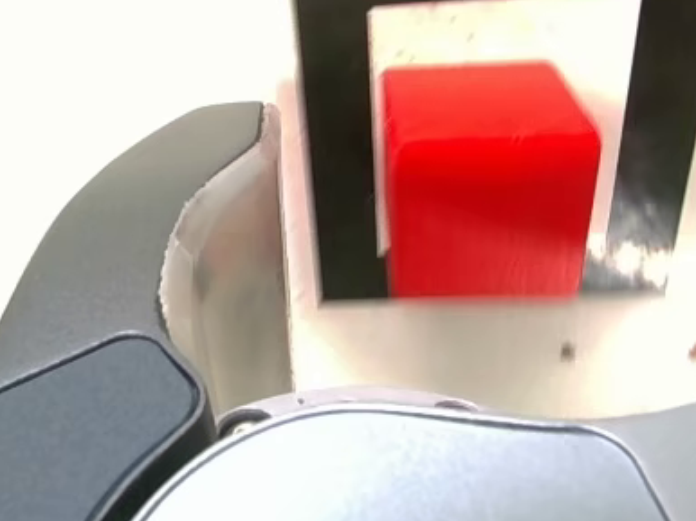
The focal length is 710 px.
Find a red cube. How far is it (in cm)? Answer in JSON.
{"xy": [489, 143], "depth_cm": 13.7}
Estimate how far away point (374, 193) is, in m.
0.19
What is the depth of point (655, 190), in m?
0.18
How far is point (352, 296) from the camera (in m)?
0.21
